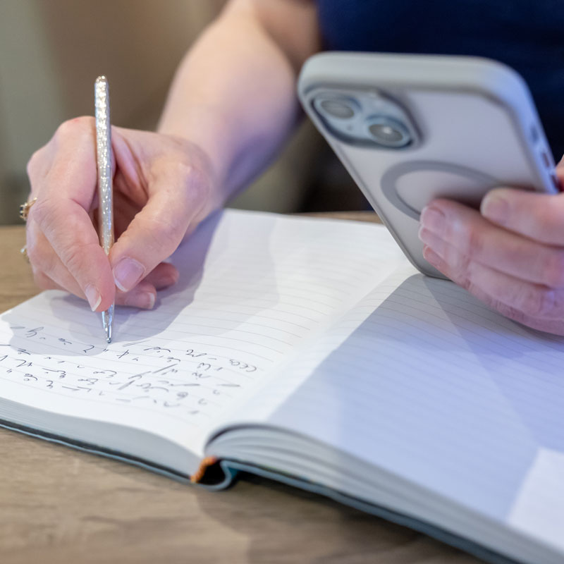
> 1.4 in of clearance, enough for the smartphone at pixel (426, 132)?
no
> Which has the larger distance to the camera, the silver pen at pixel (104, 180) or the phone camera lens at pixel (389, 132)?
The farther one is the silver pen.
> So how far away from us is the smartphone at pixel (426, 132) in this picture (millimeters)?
Its depth is about 293 mm.
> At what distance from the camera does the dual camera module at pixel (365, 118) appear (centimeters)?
It's roughly 29.5 cm from the lens.
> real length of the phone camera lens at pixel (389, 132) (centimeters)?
1.5 cm, roughly.
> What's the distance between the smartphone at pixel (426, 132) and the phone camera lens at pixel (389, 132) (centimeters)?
It's about 1.2 cm.
